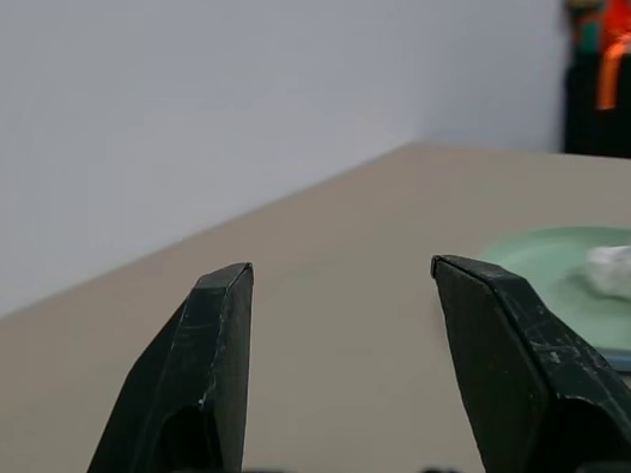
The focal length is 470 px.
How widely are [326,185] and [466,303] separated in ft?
2.231

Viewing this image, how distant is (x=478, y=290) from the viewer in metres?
0.082

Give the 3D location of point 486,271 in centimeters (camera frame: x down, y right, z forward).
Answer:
(0.6, 3.1, 8.6)

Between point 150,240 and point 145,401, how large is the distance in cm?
59.4

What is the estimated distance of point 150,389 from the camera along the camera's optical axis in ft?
0.204

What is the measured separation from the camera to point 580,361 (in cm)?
6.6

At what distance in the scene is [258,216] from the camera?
678mm

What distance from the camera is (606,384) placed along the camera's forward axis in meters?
0.064

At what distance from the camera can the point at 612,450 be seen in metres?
0.063

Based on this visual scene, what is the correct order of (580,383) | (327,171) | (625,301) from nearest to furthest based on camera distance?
(580,383) → (625,301) → (327,171)

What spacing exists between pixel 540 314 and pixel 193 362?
5.2 centimetres

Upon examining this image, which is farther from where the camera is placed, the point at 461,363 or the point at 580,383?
the point at 461,363

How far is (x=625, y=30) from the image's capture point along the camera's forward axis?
1.067m

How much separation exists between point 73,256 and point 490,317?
1.899ft

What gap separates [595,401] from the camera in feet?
0.205

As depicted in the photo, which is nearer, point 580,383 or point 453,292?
point 580,383

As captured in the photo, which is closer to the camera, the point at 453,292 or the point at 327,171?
the point at 453,292

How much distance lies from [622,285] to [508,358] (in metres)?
0.375

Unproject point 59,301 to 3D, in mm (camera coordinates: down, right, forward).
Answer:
(72, -285, 513)

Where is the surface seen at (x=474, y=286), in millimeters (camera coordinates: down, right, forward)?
(9, 28, 84)

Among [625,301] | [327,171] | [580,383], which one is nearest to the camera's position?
[580,383]

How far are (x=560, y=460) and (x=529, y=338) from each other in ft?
0.055

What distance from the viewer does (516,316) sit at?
0.073 m
